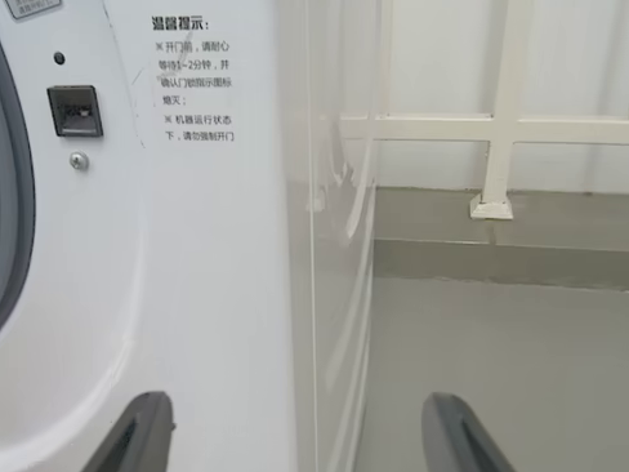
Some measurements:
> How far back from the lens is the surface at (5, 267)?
33.0 cm
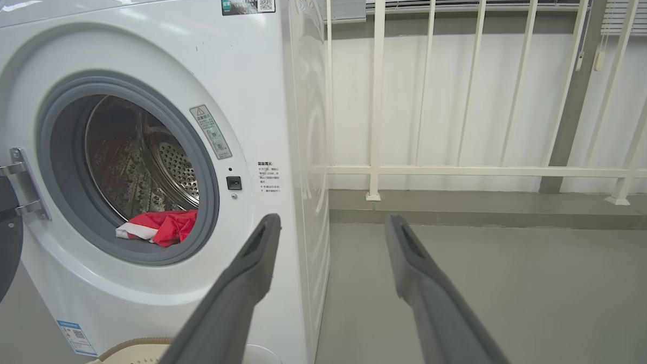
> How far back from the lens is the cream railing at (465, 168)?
127.9 cm
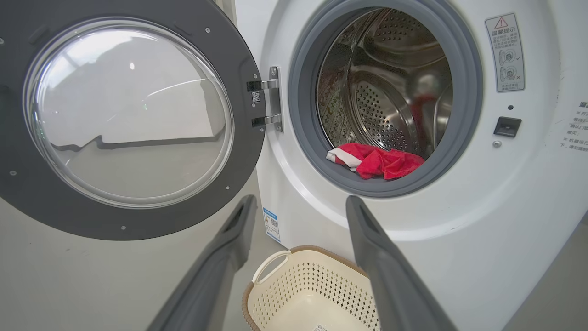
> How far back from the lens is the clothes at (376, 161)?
45.5 cm
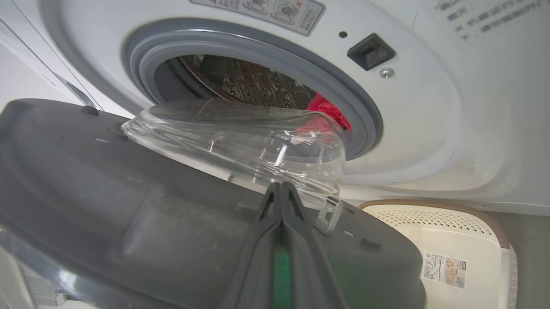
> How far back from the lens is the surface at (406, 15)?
11.6 cm
